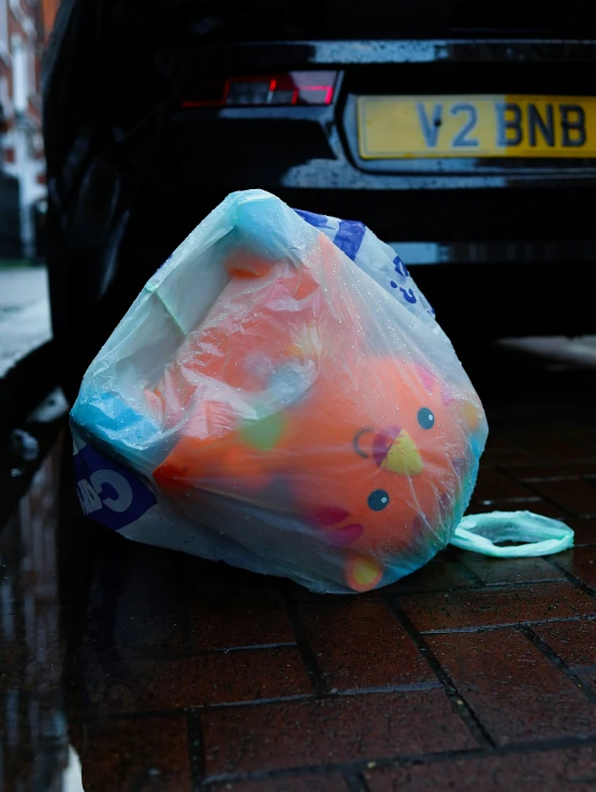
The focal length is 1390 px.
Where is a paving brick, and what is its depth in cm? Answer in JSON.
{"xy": [330, 731], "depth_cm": 99.9}
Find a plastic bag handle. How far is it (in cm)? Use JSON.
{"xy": [512, 531], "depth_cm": 135.9}
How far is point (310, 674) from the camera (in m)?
1.076
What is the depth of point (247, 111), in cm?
146.2
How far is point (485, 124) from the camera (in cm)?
150.9
